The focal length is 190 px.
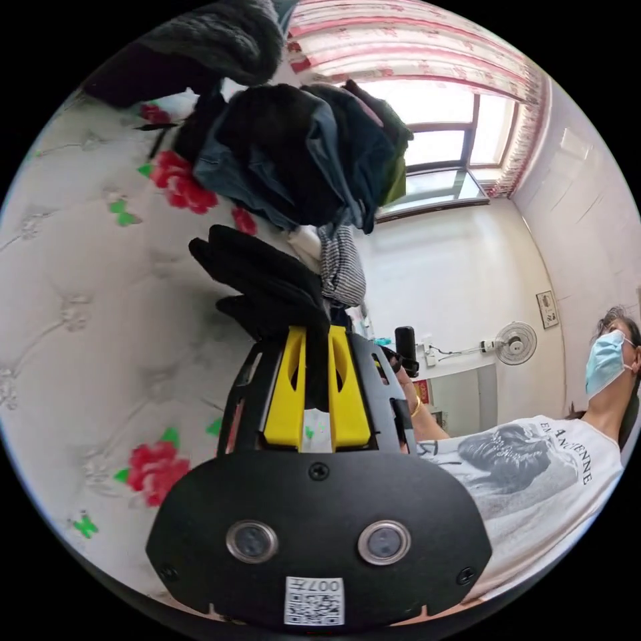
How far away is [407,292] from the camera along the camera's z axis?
7.992 feet

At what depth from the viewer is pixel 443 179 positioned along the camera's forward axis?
6.642 feet

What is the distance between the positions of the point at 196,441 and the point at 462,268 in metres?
3.10

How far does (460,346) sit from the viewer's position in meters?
2.15

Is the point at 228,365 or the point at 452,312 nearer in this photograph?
the point at 228,365

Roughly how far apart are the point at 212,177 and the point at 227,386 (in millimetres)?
456

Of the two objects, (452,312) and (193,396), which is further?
(452,312)

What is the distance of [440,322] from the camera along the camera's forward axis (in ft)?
7.41

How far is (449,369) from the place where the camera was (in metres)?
2.18

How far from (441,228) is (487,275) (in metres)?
0.98

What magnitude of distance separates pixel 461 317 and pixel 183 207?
2.88 meters

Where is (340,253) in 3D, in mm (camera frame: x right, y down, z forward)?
(78, -317, 771)

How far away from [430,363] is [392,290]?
113.0 centimetres

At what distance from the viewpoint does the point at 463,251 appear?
7.096 ft

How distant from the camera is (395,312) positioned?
2.48m

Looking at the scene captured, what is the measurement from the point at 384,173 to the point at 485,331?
272.8cm

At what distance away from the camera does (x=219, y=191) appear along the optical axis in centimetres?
35.3

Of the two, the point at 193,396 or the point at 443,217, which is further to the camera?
the point at 443,217

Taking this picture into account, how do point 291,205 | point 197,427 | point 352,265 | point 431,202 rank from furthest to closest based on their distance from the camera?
point 431,202, point 352,265, point 291,205, point 197,427

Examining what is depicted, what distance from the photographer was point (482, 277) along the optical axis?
206.6 cm

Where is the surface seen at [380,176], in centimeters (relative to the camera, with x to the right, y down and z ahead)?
(15.1, -39.4, 38.5)

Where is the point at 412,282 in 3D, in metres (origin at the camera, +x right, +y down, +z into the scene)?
(1.254, -0.629, 2.417)

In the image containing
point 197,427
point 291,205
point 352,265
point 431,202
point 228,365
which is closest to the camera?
point 197,427
